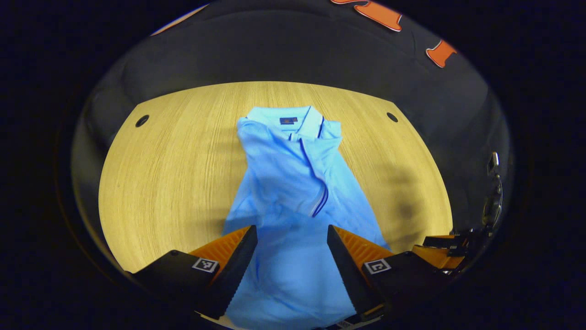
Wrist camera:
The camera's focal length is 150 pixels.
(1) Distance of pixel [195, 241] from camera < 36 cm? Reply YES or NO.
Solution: YES
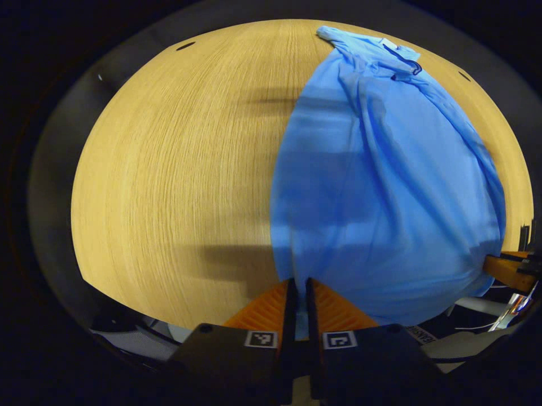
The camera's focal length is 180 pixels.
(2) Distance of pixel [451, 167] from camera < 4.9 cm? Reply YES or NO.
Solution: NO
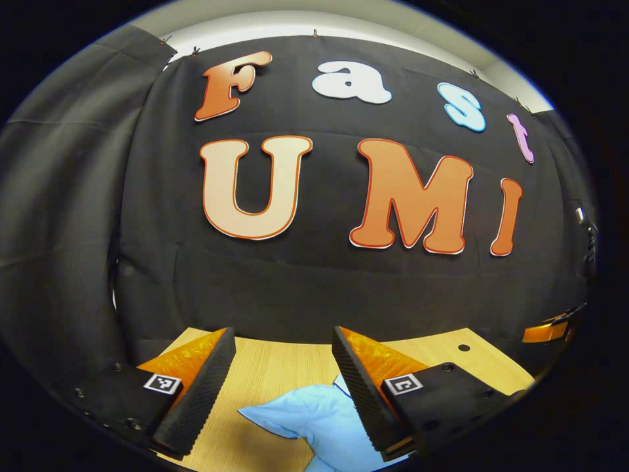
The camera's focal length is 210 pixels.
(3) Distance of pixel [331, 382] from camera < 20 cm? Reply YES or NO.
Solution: NO
